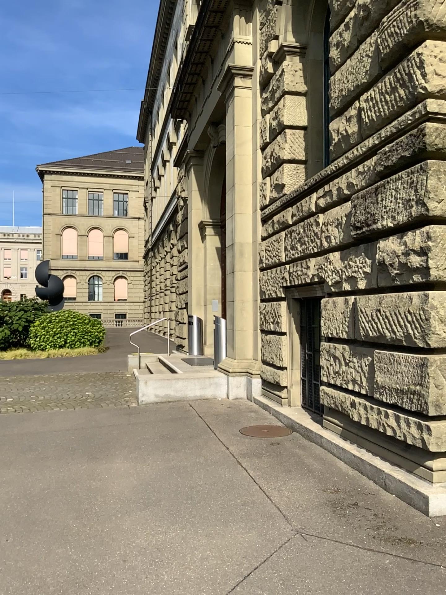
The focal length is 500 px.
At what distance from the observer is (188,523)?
3.51 meters

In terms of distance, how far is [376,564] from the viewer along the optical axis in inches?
117

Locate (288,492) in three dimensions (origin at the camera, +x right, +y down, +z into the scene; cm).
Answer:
(53, 162, 400)

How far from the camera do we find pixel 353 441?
487 centimetres

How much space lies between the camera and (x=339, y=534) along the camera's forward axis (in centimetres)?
335

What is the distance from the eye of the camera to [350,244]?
500 cm

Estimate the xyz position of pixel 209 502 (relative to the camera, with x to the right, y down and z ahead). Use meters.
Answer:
(-0.10, 1.63, 3.84)

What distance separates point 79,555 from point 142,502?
2.65 feet

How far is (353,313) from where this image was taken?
4910mm

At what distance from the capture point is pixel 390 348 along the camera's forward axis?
14.0 feet

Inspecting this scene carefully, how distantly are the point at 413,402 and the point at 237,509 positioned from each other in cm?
162

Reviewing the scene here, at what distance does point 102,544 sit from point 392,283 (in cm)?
302

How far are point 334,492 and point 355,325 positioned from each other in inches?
63.2

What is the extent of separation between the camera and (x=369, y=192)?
4.68 meters

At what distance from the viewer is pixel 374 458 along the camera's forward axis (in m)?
4.44

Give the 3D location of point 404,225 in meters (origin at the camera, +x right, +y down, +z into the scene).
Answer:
(1.53, -0.55, 4.16)
